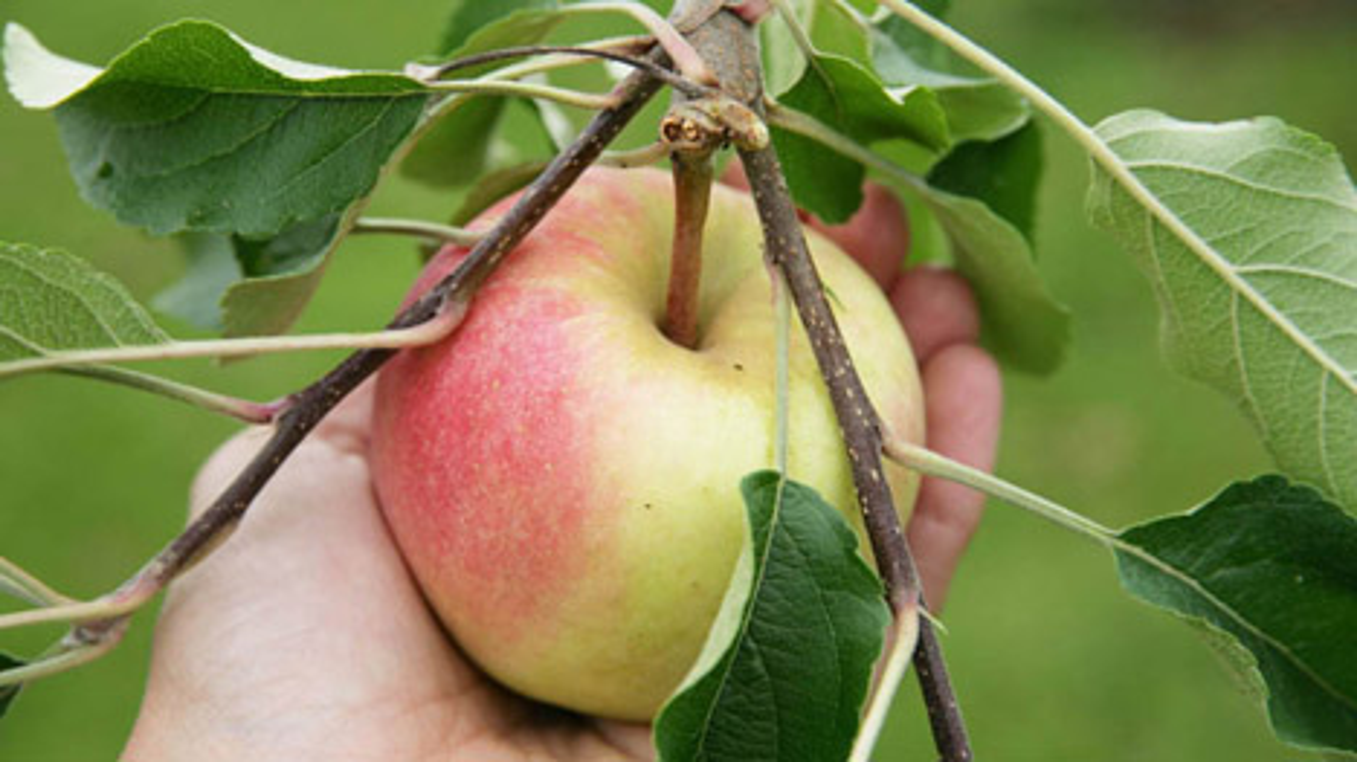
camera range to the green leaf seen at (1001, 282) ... 384 mm
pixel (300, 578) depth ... 361 mm
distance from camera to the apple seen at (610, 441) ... 318 mm
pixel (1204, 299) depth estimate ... 331 mm
